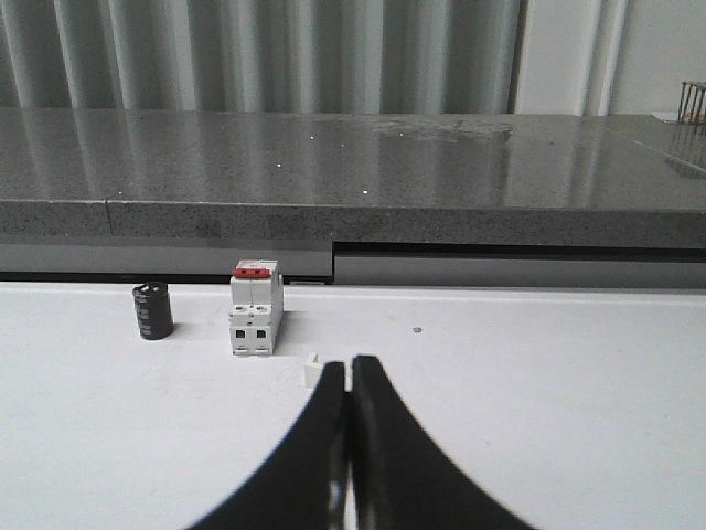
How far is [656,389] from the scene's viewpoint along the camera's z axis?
43.5 cm

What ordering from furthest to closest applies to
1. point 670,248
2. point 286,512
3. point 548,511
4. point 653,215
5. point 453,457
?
point 670,248, point 653,215, point 453,457, point 548,511, point 286,512

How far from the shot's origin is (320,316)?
21.19 inches

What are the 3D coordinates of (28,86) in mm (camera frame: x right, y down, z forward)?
(-626, -322, 1067)

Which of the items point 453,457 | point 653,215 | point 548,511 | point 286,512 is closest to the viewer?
point 286,512

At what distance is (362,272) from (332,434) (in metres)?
0.517

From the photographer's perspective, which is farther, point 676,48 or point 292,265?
point 676,48

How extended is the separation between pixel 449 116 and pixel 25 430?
0.879m

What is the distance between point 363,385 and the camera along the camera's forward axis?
98 millimetres

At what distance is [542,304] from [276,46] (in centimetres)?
75.9

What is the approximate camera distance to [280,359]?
0.470m

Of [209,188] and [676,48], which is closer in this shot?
[209,188]

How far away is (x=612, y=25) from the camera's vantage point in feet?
3.332

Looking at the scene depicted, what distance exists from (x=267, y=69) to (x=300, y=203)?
605 mm

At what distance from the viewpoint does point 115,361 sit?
1.533 feet

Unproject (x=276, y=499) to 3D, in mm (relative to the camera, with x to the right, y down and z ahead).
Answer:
(-9, 30, 66)

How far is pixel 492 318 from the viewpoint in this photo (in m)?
0.534

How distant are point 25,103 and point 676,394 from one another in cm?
117.3

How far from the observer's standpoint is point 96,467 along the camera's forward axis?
357 millimetres

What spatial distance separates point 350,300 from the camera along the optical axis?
1.860ft

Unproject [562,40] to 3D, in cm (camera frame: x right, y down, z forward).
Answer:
(40.1, -39.9, 103.4)

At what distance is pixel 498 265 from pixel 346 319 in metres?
0.181

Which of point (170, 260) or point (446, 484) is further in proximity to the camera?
point (170, 260)
